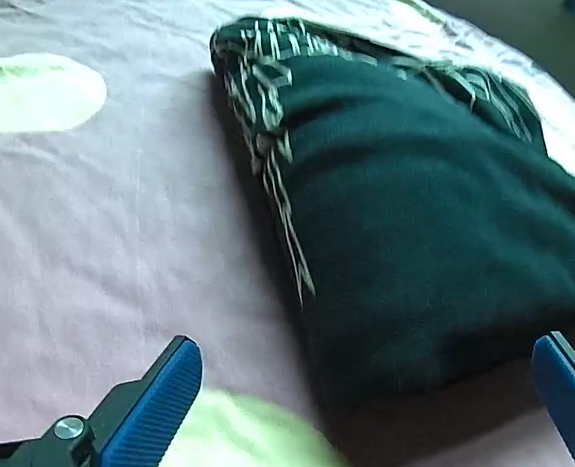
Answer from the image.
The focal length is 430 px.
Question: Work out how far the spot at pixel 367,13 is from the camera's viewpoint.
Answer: 532 mm

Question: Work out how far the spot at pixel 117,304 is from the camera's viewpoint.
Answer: 176 mm

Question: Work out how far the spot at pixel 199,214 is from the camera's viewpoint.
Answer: 225 mm

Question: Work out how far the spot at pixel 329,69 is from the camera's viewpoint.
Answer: 230 mm

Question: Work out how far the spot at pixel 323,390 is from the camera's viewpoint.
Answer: 174 mm

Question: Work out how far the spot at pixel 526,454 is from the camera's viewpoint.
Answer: 183 mm

